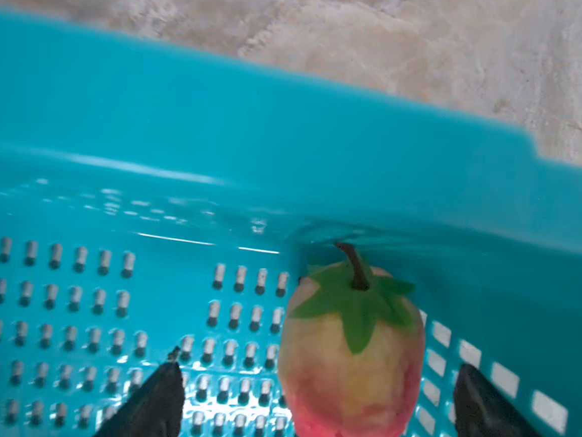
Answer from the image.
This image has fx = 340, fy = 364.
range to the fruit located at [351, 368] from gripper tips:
0.008 m
